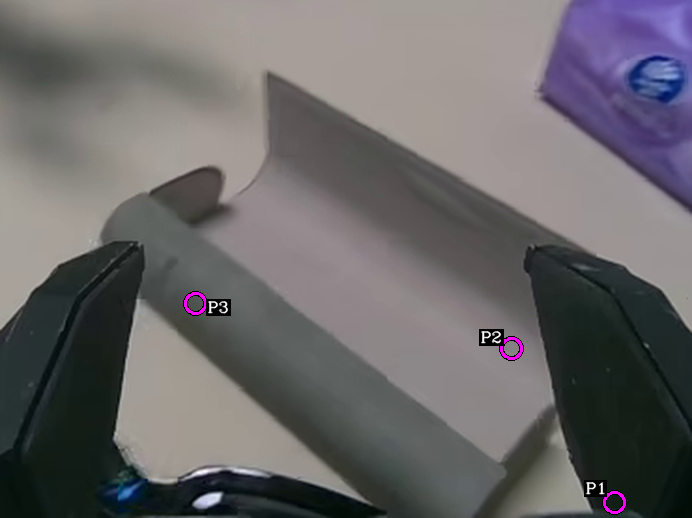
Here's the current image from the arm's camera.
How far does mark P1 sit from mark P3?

Approx. 162 millimeters.

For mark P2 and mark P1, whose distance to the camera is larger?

Mark P2.

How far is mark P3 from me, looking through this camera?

Approx. 237 millimeters.

